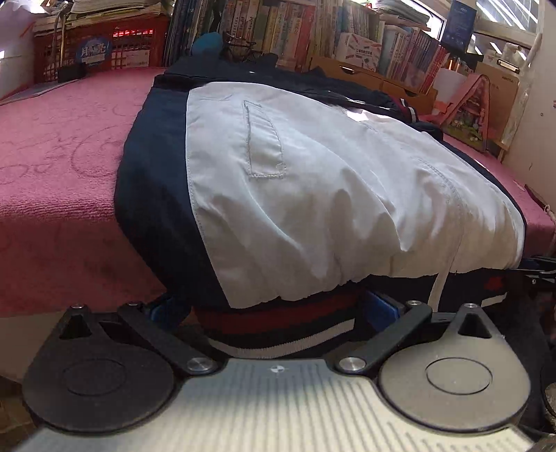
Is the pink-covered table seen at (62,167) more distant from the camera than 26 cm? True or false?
False
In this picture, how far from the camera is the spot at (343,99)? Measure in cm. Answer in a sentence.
From where the picture was taken, the spot at (343,99) is about 34 cm away.
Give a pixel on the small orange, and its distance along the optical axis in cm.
This image doesn't seem to have a small orange in it.
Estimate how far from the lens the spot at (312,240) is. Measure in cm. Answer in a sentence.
The z-distance from the camera to the spot at (312,240) is 12 cm.
